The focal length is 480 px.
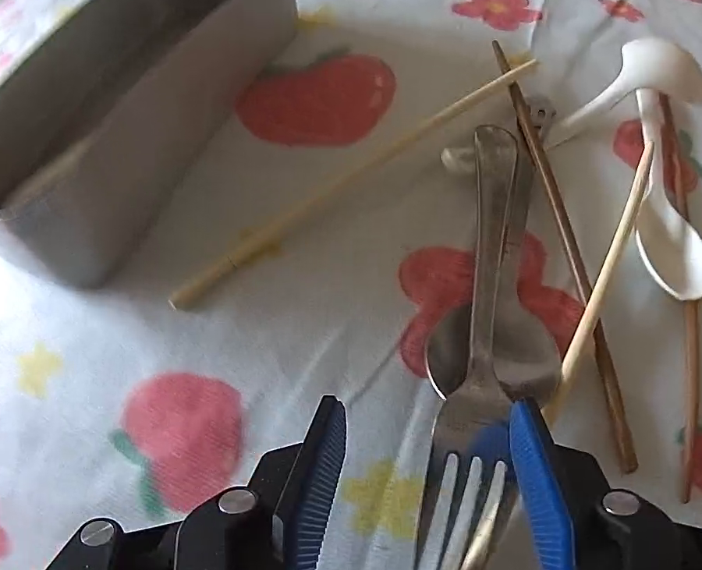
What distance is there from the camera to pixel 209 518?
0.247ft

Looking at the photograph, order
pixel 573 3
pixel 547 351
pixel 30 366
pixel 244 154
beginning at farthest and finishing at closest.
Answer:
pixel 573 3, pixel 244 154, pixel 30 366, pixel 547 351

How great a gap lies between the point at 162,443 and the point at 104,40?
0.808 ft

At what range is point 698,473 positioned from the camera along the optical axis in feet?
0.397

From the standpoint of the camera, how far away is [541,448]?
9.1 centimetres

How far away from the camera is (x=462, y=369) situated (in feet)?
0.455

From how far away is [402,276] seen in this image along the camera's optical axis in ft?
0.558

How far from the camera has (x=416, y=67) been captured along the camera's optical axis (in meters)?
0.230

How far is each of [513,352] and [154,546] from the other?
11.4 cm

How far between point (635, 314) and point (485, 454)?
8.3cm

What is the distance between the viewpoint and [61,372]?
0.166 meters

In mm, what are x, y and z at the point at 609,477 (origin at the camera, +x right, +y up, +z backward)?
(79, -61, -126)

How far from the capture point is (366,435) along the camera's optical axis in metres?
0.144

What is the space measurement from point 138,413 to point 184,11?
0.884 ft

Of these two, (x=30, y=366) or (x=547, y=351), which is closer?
(x=547, y=351)

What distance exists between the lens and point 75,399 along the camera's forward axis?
160 millimetres

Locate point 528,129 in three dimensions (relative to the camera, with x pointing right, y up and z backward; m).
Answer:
(0.078, 0.070, -0.197)

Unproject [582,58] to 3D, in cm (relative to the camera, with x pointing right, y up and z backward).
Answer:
(12.6, 13.1, -22.8)

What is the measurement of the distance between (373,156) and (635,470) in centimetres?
15.8

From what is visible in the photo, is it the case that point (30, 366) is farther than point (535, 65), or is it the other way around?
point (535, 65)

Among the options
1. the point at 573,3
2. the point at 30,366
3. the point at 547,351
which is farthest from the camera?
the point at 573,3

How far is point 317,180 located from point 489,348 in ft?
0.330

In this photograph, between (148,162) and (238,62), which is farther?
(238,62)
